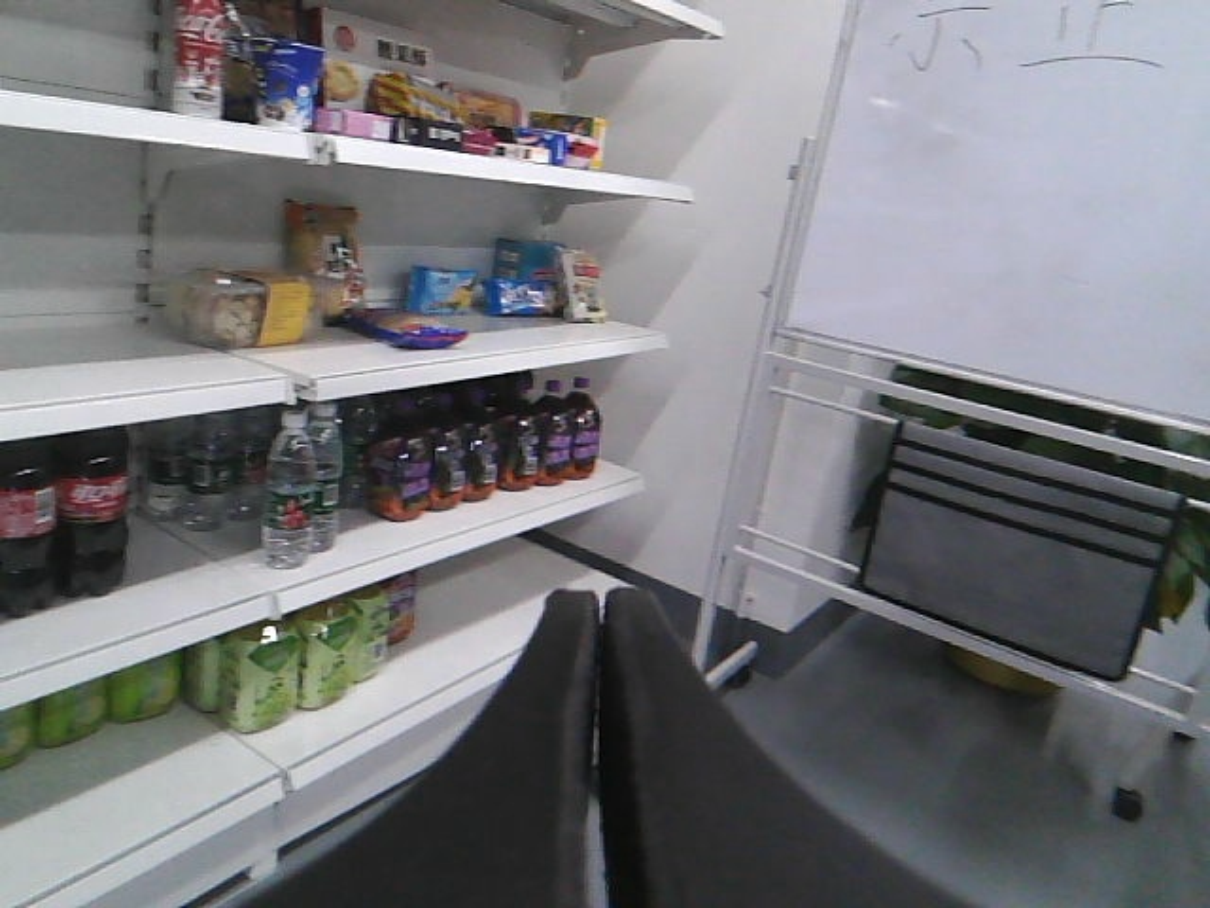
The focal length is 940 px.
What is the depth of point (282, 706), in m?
1.38
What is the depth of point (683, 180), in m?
1.88
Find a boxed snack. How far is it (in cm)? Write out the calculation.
Position in the image: (229, 311)
Opposite edges: (242, 273), (242, 347)
Apparent size = 347 − 273 = 74 px
Actual size ≈ 10.2 cm
Depth = focal length × actual size / apparent size = 940 × 10.2 / 74 = 129.6 cm
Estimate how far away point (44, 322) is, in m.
1.14
